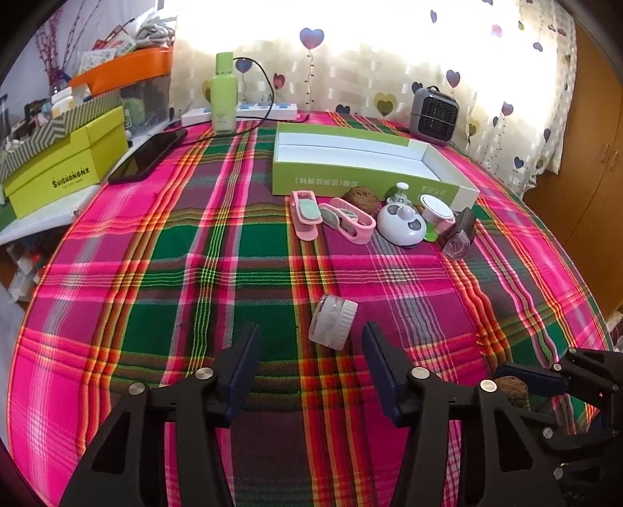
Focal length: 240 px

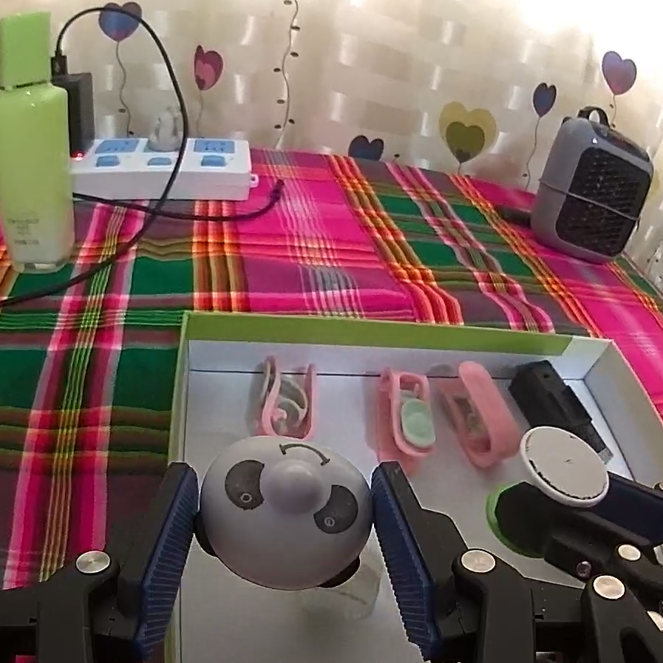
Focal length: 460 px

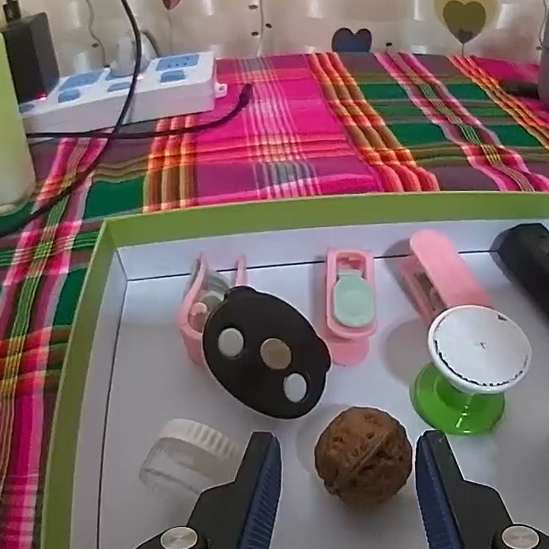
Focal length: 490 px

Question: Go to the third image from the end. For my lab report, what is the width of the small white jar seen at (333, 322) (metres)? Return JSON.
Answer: {"value_m": 0.019}

